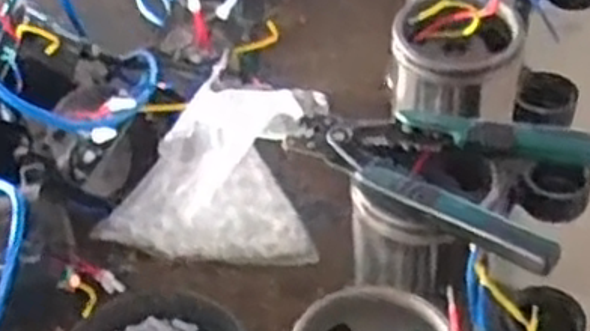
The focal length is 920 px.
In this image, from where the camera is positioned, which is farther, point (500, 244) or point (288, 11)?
point (288, 11)

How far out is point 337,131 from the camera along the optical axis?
1.858 ft

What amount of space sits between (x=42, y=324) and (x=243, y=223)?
175 mm

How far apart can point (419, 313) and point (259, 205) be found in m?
0.27

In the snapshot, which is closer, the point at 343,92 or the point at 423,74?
the point at 423,74

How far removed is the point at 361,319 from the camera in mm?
496

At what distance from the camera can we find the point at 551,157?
53.2cm

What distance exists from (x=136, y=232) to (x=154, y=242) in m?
0.02

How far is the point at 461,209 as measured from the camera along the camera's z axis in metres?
0.51

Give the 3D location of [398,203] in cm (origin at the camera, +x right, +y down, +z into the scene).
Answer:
(5.8, 2.2, 51.8)

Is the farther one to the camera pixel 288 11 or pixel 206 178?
pixel 288 11

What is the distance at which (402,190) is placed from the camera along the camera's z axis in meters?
0.52

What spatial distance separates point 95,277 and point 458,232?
13.15 inches

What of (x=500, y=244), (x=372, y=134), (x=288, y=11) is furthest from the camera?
(x=288, y=11)

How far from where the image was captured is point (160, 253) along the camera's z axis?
2.429 feet

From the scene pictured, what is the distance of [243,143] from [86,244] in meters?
0.15

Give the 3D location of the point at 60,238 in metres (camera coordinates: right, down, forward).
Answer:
(-0.185, 0.058, 0.720)

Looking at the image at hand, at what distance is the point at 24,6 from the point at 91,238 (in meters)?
0.24

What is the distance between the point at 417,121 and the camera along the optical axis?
557 mm

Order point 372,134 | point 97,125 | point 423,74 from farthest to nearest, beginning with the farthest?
1. point 97,125
2. point 423,74
3. point 372,134

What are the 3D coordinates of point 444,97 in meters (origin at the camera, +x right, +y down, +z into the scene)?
(0.103, -0.047, 0.636)

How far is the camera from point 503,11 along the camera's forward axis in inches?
25.61

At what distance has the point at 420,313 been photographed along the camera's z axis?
0.49 meters
